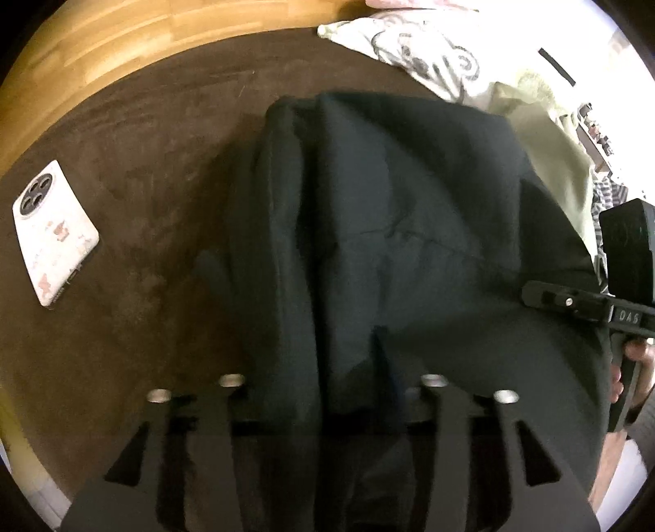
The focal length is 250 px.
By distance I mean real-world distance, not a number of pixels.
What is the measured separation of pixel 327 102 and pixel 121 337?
0.195 meters

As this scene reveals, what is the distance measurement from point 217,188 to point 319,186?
0.333 ft

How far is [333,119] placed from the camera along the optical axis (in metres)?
0.125

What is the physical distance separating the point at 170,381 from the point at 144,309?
0.047 m

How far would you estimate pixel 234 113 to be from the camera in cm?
20.9

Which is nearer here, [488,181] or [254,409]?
[254,409]

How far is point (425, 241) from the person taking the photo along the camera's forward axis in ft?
0.438

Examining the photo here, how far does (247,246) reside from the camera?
112 millimetres

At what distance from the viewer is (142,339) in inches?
4.66

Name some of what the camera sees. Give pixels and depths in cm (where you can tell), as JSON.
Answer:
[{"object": "white phone", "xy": [53, 233]}, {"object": "brown bed cover", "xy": [143, 204], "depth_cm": 14.8}, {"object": "pale green cloth", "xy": [549, 138]}, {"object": "large black garment", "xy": [389, 228], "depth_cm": 12.7}]

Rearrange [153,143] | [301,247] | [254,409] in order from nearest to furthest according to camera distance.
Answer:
1. [254,409]
2. [301,247]
3. [153,143]

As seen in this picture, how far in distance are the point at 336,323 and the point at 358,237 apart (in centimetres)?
4.0

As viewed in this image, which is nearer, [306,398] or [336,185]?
[306,398]

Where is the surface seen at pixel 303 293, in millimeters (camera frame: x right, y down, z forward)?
(-10, 8, 98)

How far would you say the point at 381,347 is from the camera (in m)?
0.096

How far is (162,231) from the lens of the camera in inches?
5.77

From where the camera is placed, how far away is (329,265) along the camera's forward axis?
10.3cm

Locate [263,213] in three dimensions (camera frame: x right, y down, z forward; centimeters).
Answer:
(-3.0, -2.6, 10.9)
